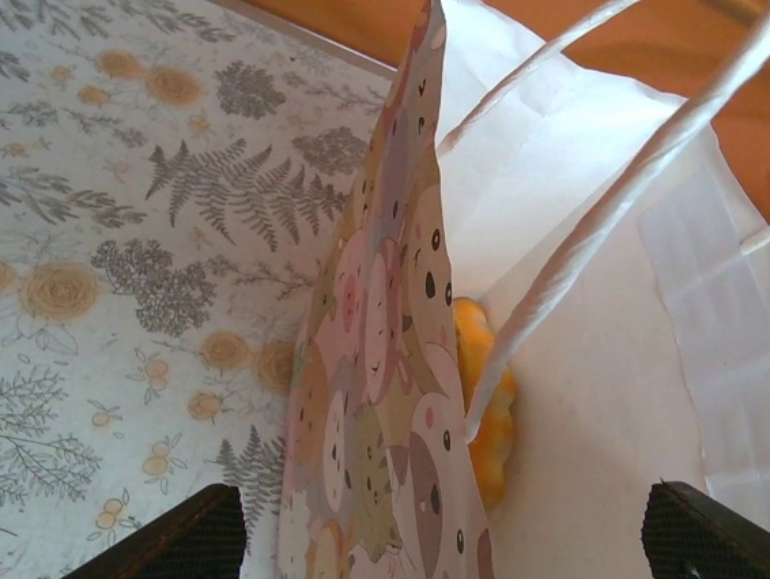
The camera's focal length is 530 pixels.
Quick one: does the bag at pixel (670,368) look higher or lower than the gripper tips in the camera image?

higher

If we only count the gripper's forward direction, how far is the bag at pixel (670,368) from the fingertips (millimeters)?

124

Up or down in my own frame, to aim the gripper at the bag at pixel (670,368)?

down

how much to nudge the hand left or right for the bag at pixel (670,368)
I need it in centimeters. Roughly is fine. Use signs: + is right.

10

